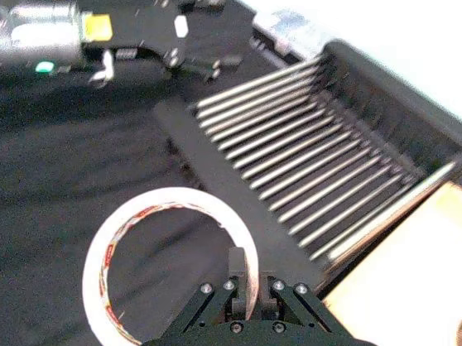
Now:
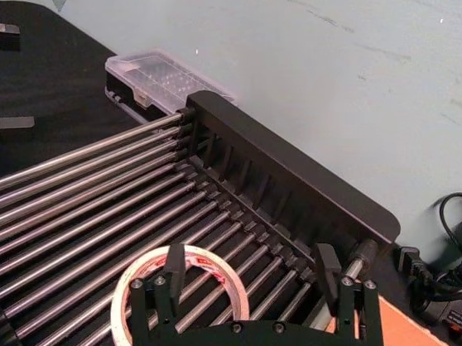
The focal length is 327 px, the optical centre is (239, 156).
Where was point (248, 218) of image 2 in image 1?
[365, 137]
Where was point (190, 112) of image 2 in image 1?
[325, 57]
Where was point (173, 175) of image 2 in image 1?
[307, 104]
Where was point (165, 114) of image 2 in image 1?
[301, 59]
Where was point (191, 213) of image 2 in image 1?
[321, 132]
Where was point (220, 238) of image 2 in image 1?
[340, 151]
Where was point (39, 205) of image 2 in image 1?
[230, 116]
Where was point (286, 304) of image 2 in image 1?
[389, 196]
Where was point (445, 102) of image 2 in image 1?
out of view
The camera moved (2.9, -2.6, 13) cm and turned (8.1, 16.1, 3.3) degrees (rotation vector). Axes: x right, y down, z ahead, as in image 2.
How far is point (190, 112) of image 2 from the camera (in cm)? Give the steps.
Same point in image 1: (325, 57)
Lens distortion: small
With the camera's turn undone = (325, 57) rotated by (-8.1, -16.1, -3.3) degrees = (226, 106)
Shift in x = 226 - 190 = 36 px
Pixels from centre = 226 - 239 = -13 px
Depth = (focal length * move right - pixels from centre * move ahead) / shift = (327 * 2.9 - (-13) * 13) / 36 = (948.3 - (-169)) / 36 = 1117.3 / 36 = 31.0 cm
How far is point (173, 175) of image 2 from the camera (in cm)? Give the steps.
Same point in image 1: (307, 104)
Lens distortion: small
With the camera's turn undone = (307, 104) rotated by (-8.1, -16.1, -3.3) degrees = (212, 150)
Shift in x = 212 - 173 = 39 px
Pixels from centre = 212 - 239 = -27 px
Depth = (focal length * move right - pixels from centre * move ahead) / shift = (327 * 2.9 - (-27) * 13) / 39 = (948.3 - (-351)) / 39 = 1299.3 / 39 = 33.3 cm
